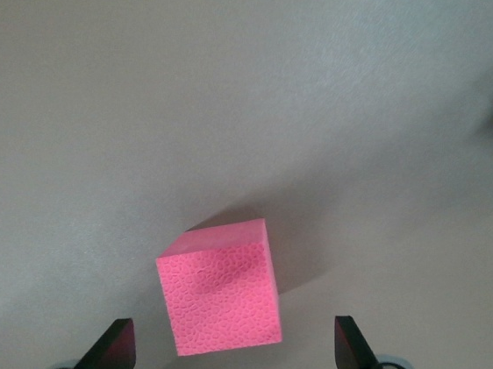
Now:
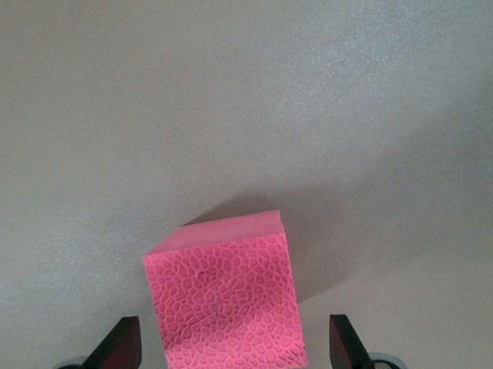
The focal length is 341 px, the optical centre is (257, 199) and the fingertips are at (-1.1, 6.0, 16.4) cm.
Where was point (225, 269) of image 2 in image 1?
[218, 269]
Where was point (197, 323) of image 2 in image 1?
[197, 309]
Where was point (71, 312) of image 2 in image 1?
[94, 301]
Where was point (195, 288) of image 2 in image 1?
[195, 283]
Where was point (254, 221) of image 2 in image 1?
[243, 229]
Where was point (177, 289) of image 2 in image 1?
[181, 284]
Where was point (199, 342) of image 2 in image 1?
[199, 323]
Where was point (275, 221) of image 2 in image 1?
[259, 229]
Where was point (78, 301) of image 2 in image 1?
[100, 292]
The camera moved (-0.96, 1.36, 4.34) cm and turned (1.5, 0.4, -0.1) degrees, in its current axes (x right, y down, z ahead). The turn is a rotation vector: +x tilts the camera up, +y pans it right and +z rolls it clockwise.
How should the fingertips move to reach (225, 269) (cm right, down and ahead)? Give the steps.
In image 1: (218, 269)
Lens distortion: small
With the camera's turn undone = (218, 269) rotated by (-1.5, -0.4, 0.1) degrees = (215, 278)
Parallax in x = 215 − 225 = -10 px
Pixels from centre = 215 − 257 = -42 px
Depth = (focal length × move right − pixels from centre × move ahead) / parallax = (341 × (-0.96) − (-42) × 4.34) / (-10) = (-327.36 − (-182.28)) / (-10) = -145.08 / (-10) = 14.5 cm
Right of the camera = (x − centre x) × depth / focal length = (225 − 257) × 14.5 / 341 = -1.4 cm
Down from the camera = (y − centre y) × depth / focal length = (269 − 199) × 14.5 / 341 = 3.0 cm
Offset = (right, down, depth) − fingertips = (-1.4, 3.0, 14.5) − (-1.1, 6.0, 16.4) = (-0.3, -3.0, -1.9) cm
Between the fingers? no
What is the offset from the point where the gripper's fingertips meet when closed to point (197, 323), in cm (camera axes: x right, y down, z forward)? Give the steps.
In image 1: (197, 309)
Lens distortion: small
With the camera's turn undone = (197, 309) rotated by (-1.5, -0.4, 0.1) degrees = (194, 319)
Parallax in y = 319 − 323 = -4 px, too small to triangulate
Estimated depth ≈ 14.5 cm
Right of the camera = (x − centre x) × depth / focal length = (197 − 257) × 14.5 / 341 = -2.6 cm
Down from the camera = (y − centre y) × depth / focal length = (323 − 199) × 14.5 / 341 = 5.3 cm
Offset = (right, down, depth) − fingertips = (-2.6, 5.3, 14.5) − (-1.1, 6.0, 16.4) = (-1.5, -0.7, -1.9) cm
Between the fingers? yes
